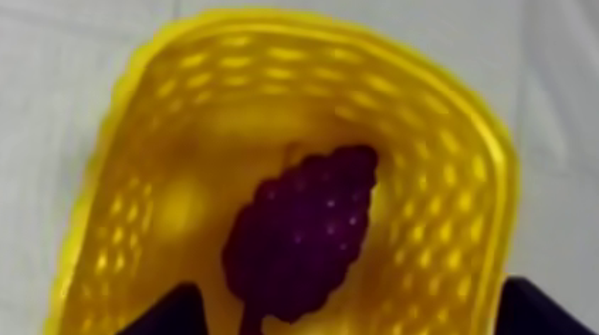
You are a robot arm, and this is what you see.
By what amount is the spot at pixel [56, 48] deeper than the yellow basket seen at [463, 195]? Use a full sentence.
The spot at pixel [56, 48] is more remote from the camera than the yellow basket seen at [463, 195] by 0.05 m.
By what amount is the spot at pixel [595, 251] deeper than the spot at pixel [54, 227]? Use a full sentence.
The spot at pixel [595, 251] is more remote from the camera than the spot at pixel [54, 227] by 0.05 m.
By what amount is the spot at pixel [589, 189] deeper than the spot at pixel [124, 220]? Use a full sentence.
The spot at pixel [589, 189] is more remote from the camera than the spot at pixel [124, 220] by 0.11 m.
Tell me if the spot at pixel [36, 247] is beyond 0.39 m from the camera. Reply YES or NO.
NO.
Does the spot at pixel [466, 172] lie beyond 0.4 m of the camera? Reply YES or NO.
NO.
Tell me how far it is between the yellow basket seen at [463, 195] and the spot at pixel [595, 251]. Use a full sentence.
The yellow basket seen at [463, 195] and the spot at pixel [595, 251] sit about 0.16 m from each other.
